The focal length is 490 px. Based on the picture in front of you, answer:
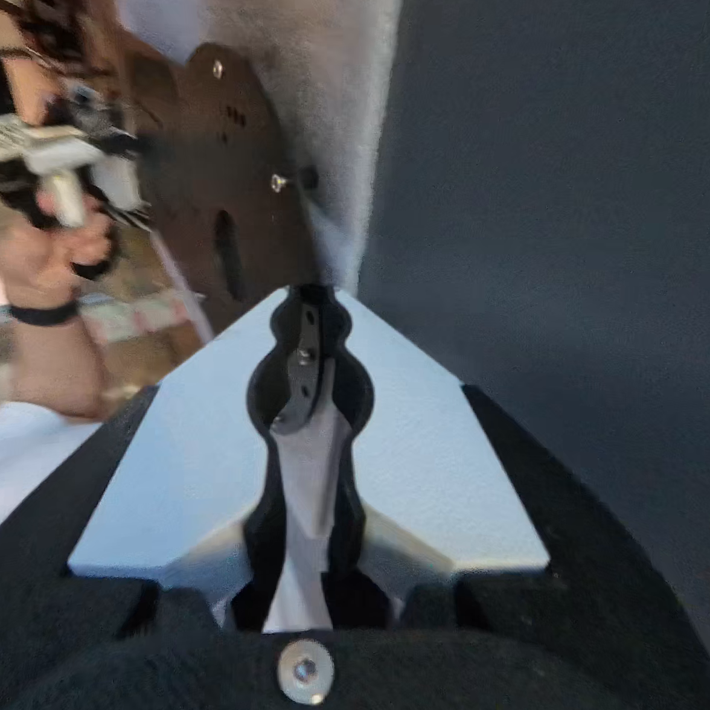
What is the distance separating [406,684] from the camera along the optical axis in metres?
0.051

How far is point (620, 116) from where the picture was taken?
72 millimetres

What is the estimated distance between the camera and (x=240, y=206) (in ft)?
0.587

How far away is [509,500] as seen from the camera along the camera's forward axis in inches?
3.00

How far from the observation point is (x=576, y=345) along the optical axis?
90 millimetres

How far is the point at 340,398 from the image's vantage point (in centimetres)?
11.0

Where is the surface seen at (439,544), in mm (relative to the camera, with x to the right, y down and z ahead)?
(11, 25, 69)

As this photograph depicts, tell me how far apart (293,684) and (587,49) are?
9.2cm

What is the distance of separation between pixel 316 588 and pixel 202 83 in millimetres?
226

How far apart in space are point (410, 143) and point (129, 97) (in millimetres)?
251

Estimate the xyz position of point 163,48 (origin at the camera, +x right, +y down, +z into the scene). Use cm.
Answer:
(-10.3, -16.3, 24.1)

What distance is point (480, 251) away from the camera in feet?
0.336

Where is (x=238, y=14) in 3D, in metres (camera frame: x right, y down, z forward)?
(-0.041, -0.117, 0.158)

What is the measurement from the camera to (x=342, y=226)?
142mm

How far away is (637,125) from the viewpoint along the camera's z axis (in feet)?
0.232
